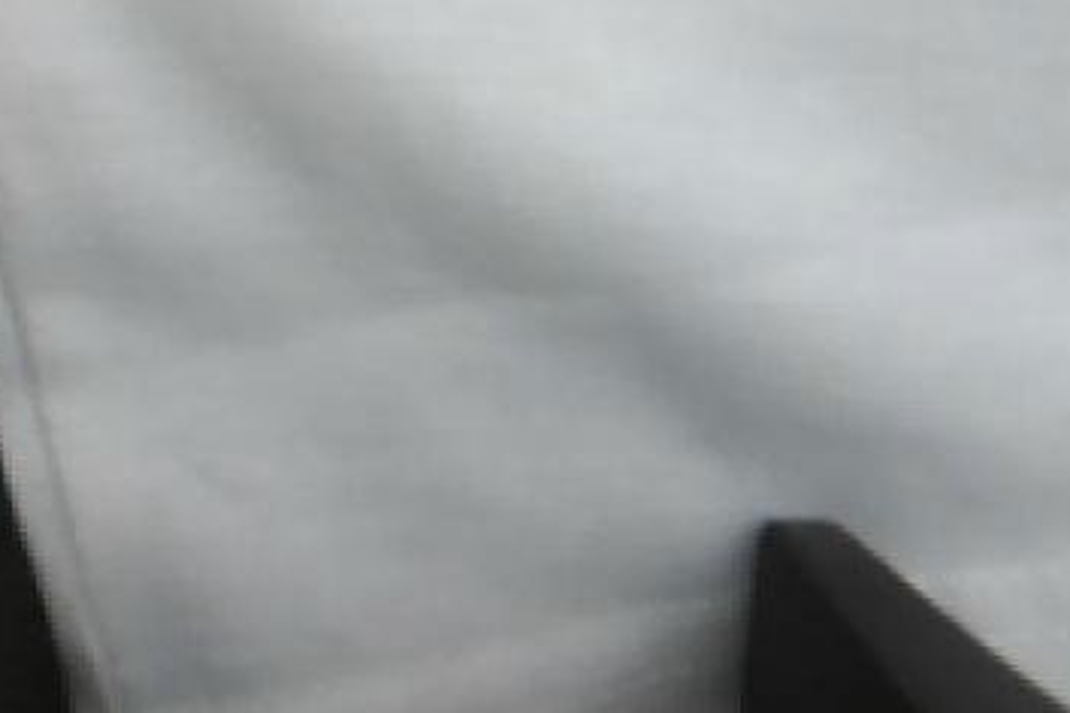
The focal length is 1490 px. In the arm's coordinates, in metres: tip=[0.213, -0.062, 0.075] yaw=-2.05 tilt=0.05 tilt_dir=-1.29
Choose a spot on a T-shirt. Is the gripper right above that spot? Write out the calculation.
T-shirt: at (660, 40)
Going straight down, the gripper lands at: (421, 625)
Offset right in the image ≈ 0.018 m
Offset up in the image ≈ 0.046 m
Image right, in the arm's axes = (cos(yaw), sin(yaw)) = (cos(-2.05), sin(-2.05)) = (-0.461, -0.887)
Image up, in the arm's axes = (-sin(yaw), cos(yaw)) = (0.887, -0.461)
Move = offset right × image right + offset up × image up = 0.018 × (-0.461, -0.887) + 0.046 × (0.887, -0.461) = (0.033, -0.037) m
Target = tip + move = (0.213, -0.062) + (0.033, -0.037) = (0.246, -0.099) m
Distance to move = √(0.033² + (-0.037)²) = 0.050 m
Lined up (within 0.02 m)? 0.050 ≥ 0.02, so no
